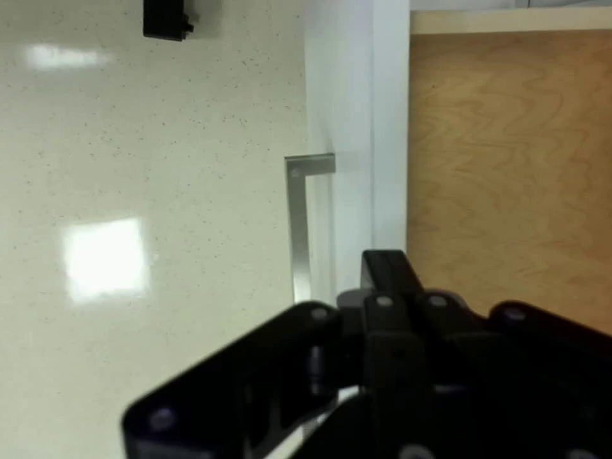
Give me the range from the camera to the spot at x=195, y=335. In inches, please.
It's about 42.8in away.
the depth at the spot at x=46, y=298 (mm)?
Maybe 990mm.
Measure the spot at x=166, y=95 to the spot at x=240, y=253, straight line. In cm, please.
It's about 36.6cm.
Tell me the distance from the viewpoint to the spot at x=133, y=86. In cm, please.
The spot at x=133, y=86 sits about 90.3cm away.
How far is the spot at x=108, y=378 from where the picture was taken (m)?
It's 1.071m away.
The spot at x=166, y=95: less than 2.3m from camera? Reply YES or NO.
YES.
